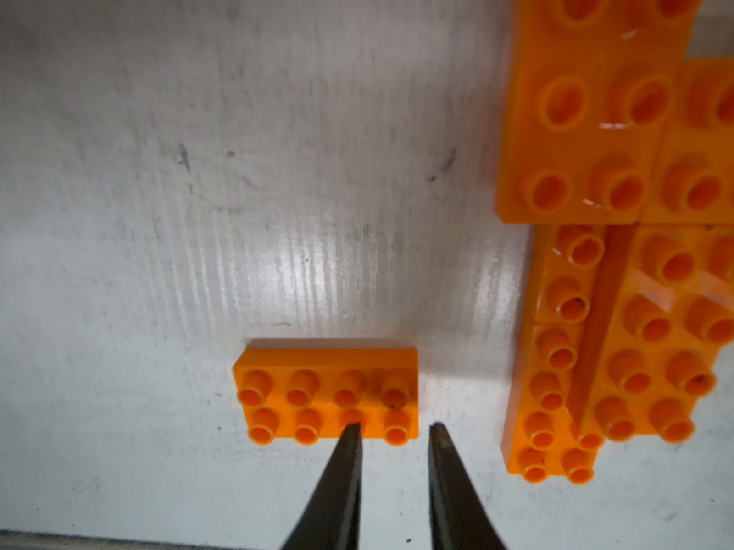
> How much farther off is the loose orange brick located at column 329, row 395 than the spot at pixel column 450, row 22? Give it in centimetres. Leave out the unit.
3.5
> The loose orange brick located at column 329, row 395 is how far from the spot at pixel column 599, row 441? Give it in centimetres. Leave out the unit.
9.6
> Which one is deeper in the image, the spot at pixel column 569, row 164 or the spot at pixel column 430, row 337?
spot at pixel column 430, row 337
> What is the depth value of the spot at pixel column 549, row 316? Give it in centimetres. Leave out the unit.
8.8
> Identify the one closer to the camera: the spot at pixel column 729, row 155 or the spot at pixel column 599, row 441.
spot at pixel column 729, row 155
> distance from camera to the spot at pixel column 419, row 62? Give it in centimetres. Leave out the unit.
8.0
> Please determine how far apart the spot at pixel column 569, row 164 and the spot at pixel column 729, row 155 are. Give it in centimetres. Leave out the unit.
3.6
